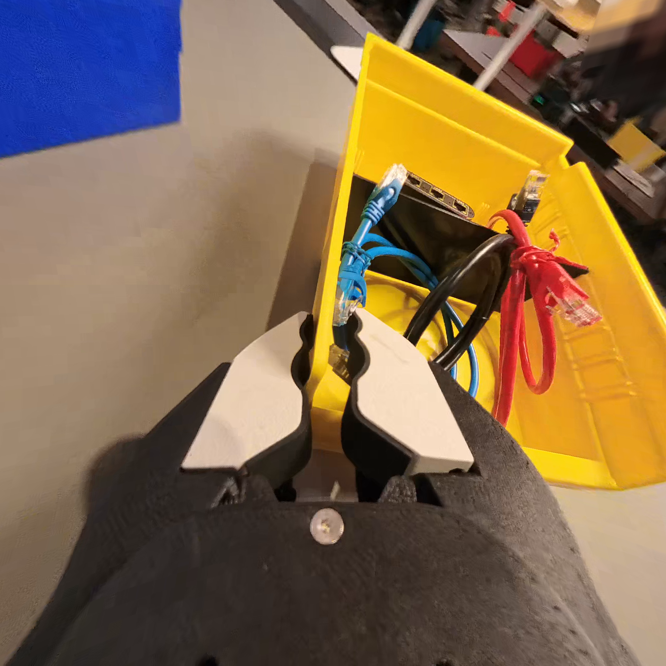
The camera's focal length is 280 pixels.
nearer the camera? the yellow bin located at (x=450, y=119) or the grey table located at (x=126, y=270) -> The grey table
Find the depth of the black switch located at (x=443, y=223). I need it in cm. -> Roughly 19.4cm
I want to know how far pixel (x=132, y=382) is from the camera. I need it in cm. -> Roughly 15.7cm
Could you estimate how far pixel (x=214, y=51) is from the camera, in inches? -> Roughly 12.5in
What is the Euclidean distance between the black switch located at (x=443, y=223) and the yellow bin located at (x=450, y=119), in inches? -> Roughly 4.9in
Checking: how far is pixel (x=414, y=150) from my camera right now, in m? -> Roughly 0.263m
